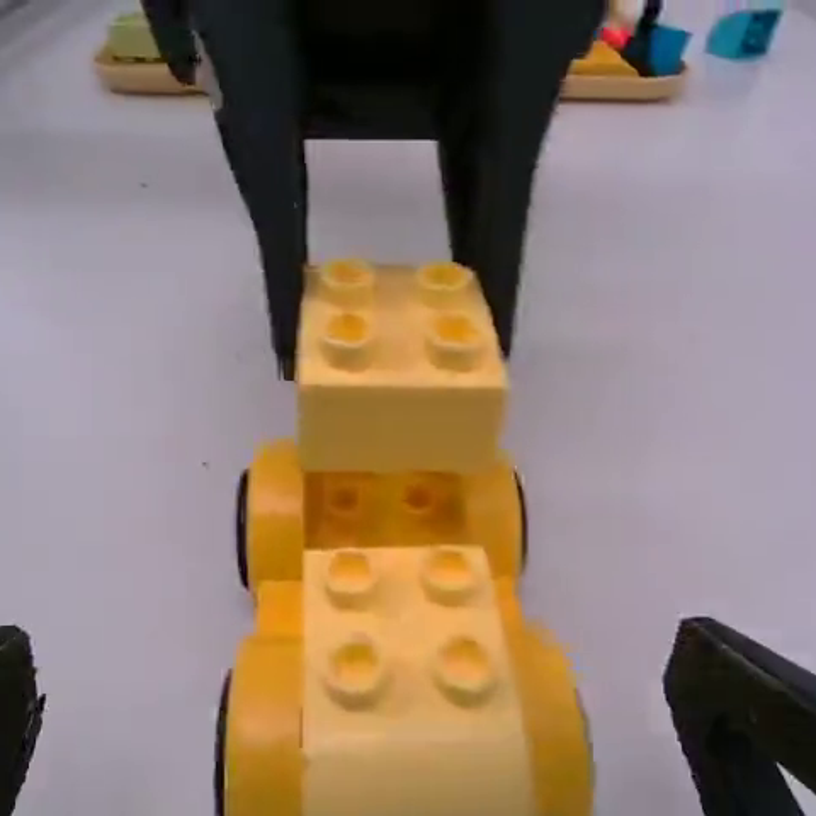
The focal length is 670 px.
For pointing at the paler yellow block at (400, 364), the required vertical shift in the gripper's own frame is up.
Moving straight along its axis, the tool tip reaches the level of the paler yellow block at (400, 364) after 0.027 metres.
